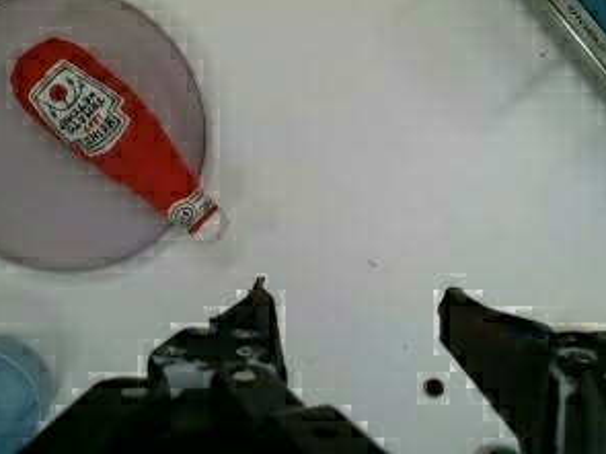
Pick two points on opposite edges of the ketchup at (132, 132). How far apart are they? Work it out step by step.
Actual size ≈ 5.9 cm
Endpoints: (100, 169), (150, 112)
Size in the image = √((150 − 100)² + (169 − 112)²) = 76 px
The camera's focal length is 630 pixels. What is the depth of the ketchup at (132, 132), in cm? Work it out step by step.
Distance from the camera = focal length × actual size ÷ size in the image = 630 × 5.9 ÷ 76 = 48.9 cm
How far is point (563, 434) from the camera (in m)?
0.121
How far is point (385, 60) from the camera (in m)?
0.546
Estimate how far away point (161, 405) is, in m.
0.106
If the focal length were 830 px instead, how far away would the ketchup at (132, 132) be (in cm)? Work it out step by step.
Distance from the camera = focal length × actual size ÷ size in the image = 830 × 5.9 ÷ 76 = 64.4 cm
